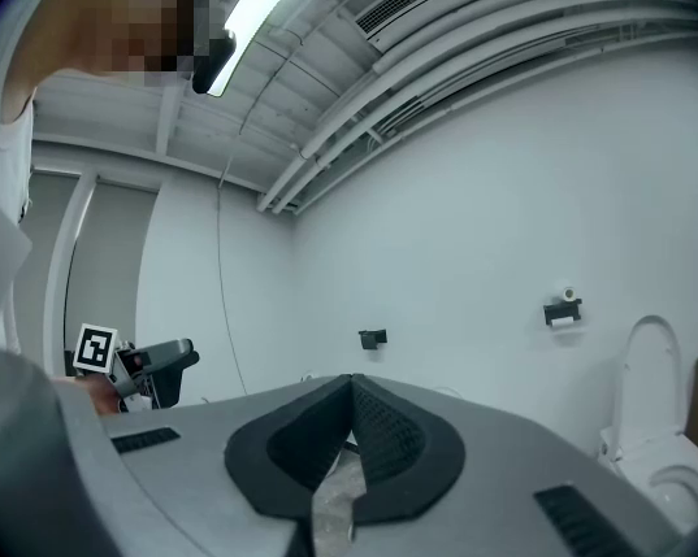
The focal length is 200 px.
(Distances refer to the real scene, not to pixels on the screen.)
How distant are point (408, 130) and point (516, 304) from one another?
1430mm

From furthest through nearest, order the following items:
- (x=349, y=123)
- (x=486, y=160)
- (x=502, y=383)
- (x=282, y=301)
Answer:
(x=282, y=301) > (x=349, y=123) > (x=486, y=160) > (x=502, y=383)

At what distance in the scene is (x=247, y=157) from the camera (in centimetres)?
183.1

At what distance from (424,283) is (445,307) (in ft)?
0.66

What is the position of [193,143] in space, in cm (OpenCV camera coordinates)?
(-159.7, -137.7, 144.7)

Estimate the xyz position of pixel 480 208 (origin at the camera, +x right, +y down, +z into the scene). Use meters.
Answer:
(0.773, -0.414, 0.990)

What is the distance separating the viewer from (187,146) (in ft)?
4.76

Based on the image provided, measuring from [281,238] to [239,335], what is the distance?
122.6 centimetres

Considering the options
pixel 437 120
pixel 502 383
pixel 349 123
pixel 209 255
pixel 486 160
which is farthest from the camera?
pixel 209 255

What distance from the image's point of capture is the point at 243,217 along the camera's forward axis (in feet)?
6.69

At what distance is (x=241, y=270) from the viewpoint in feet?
6.21

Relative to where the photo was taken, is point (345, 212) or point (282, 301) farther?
point (282, 301)

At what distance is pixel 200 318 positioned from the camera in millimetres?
1522

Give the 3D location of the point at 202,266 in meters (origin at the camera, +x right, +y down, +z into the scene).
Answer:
(-1.411, -0.110, 1.631)

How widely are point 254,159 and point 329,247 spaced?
1.35 m

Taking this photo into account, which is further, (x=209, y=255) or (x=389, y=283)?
(x=209, y=255)

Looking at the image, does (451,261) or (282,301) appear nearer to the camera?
(451,261)

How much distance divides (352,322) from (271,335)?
94.4 centimetres

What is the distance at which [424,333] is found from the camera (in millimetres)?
1168

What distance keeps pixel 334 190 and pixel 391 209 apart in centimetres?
82.2

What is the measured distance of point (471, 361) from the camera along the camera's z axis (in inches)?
37.20

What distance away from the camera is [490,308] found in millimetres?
915

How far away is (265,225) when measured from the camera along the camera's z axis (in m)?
2.21
